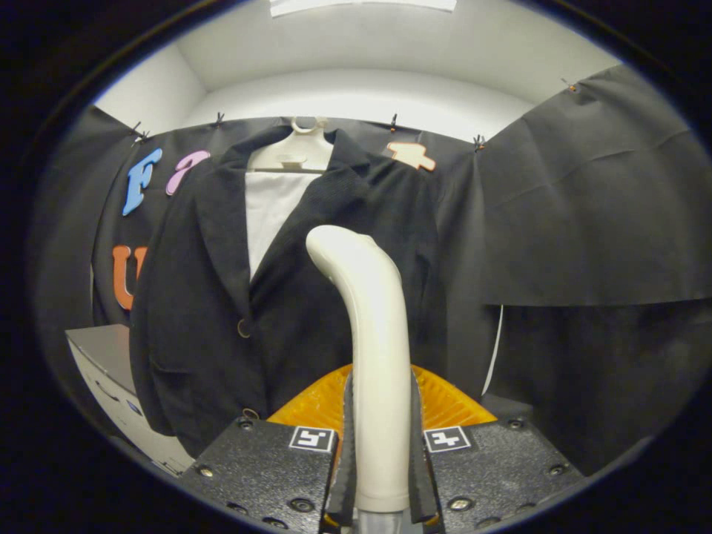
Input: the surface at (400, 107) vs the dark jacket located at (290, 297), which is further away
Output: the surface at (400, 107)
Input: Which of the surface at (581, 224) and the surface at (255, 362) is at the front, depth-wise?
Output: the surface at (255, 362)
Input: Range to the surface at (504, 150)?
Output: about 60.8cm
